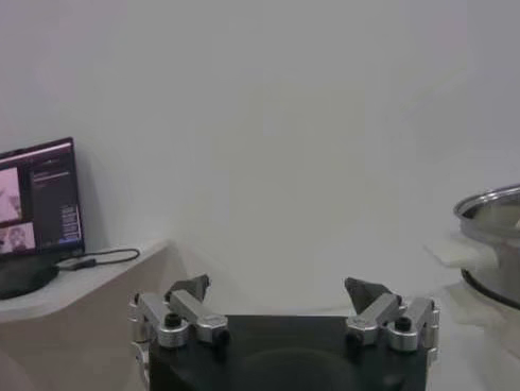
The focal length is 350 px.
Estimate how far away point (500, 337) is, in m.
0.34
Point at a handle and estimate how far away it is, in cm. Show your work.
Position in the image: (460, 253)
Endpoints: (424, 246), (496, 256)
Size in pixels = √((496 − 424)² + (256 − 246)²) = 73 px
Physical size ≈ 7.3 cm
Depth = focal length × physical size / size in pixels = 350 × 7.3 / 73 = 35.0 cm
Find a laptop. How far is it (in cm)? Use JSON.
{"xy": [14, 214], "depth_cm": 79.2}
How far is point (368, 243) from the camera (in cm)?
68.4
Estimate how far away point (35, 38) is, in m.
0.80
